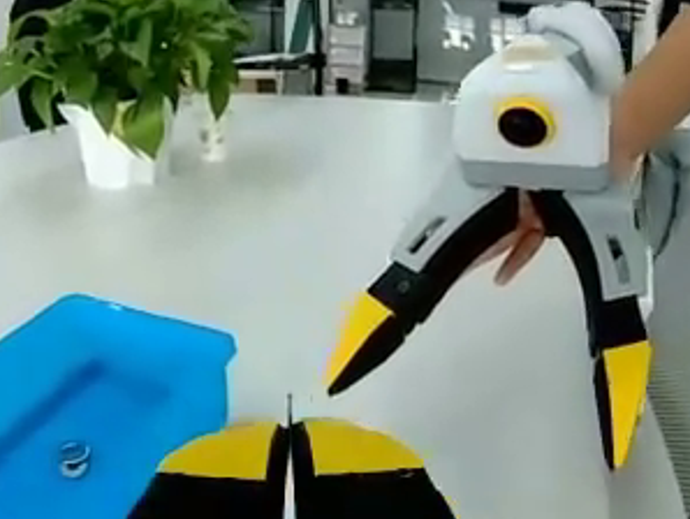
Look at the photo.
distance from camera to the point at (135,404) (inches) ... 10.4
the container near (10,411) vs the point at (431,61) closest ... container near (10,411)
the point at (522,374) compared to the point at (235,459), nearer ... point at (235,459)
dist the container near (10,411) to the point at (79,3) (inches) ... 23.5
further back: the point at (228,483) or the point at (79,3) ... point at (79,3)
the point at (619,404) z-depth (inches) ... 6.3
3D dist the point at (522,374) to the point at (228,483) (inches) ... 10.7
